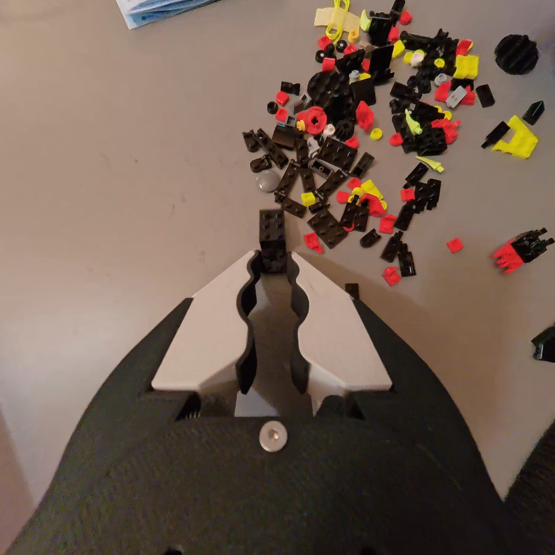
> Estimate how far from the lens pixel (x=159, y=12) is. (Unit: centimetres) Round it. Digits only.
17
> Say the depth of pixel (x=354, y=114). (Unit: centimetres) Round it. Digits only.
17
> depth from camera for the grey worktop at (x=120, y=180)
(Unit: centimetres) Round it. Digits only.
16
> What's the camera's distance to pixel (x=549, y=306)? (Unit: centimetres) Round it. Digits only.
16
